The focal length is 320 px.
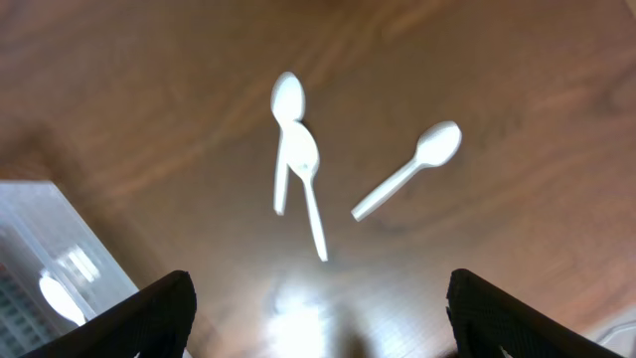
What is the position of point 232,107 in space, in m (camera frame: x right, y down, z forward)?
(-0.101, -0.085, 0.394)

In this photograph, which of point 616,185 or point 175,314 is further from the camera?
point 616,185

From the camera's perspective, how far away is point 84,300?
40.1cm

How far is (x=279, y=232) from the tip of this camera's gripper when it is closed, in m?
0.311

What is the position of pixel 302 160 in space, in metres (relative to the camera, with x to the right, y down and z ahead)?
(-0.015, -0.021, 0.397)

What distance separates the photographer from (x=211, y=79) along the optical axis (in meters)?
0.393

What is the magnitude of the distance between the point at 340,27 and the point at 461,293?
0.371 metres

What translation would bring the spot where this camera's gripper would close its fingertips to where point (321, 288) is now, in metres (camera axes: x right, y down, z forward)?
(0.008, 0.105, 0.310)

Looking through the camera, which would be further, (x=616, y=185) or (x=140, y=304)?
(x=616, y=185)

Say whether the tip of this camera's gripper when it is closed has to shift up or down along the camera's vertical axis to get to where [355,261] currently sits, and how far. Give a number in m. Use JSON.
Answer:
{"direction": "down", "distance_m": 0.070}

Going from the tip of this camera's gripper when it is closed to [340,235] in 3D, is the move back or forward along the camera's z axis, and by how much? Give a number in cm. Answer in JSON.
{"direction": "forward", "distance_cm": 30.7}

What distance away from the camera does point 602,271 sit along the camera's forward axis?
403 mm

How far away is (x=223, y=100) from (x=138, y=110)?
105 millimetres

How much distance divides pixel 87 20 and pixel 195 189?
243 millimetres

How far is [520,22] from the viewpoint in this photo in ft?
1.278

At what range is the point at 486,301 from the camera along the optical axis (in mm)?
75

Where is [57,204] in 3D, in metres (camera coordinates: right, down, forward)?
(-0.314, 0.033, 0.388)

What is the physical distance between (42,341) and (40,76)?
31.7 cm

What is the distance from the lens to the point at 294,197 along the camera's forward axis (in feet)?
1.310

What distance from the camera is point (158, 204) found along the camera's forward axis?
1.311ft

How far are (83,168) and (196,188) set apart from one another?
0.143 m

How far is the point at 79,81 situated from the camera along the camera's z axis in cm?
39.3

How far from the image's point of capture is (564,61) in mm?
391

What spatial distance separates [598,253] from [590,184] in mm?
88
